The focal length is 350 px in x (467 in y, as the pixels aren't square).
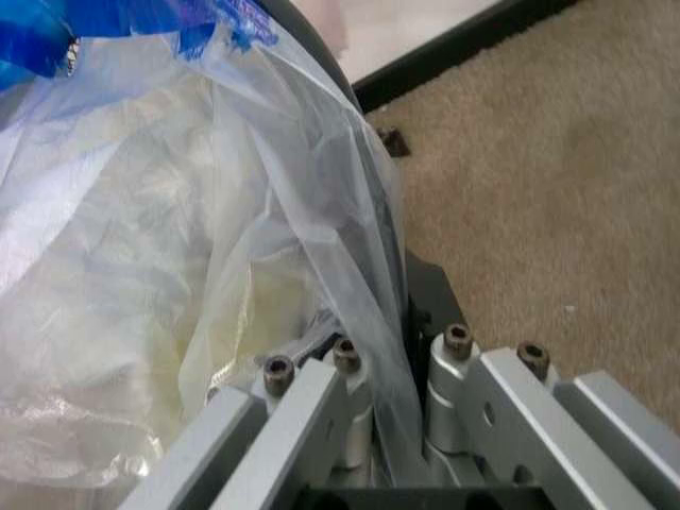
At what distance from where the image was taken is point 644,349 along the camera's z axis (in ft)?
1.091

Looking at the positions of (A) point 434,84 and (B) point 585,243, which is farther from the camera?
(A) point 434,84

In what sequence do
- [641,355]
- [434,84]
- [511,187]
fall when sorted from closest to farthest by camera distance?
[641,355] → [511,187] → [434,84]

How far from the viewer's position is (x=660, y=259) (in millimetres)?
346

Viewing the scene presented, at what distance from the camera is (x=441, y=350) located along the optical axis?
0.092 metres

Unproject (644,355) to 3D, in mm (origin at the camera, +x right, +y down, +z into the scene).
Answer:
(300, 71, 331)

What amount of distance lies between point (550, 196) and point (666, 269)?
0.118 metres

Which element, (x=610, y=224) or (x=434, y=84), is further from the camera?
(x=434, y=84)

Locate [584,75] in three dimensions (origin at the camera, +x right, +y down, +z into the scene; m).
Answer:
(0.313, -0.171, 0.428)

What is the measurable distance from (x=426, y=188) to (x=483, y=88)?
0.134 meters

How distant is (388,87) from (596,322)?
349 mm

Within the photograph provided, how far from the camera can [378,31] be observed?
0.458m

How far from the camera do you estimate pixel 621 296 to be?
35.2 cm

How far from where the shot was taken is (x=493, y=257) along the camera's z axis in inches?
16.34

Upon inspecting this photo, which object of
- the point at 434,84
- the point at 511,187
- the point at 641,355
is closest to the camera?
the point at 641,355

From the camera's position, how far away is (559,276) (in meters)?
0.380

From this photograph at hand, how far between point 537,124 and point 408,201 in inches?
6.91

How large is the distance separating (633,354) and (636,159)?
0.540 feet

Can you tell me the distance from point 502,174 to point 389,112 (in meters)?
0.183

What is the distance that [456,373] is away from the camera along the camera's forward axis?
8.7cm

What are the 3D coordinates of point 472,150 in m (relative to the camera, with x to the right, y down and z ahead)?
(0.184, -0.108, 0.463)

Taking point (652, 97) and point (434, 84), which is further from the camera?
point (434, 84)

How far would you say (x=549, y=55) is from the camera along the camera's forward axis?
1.490 feet
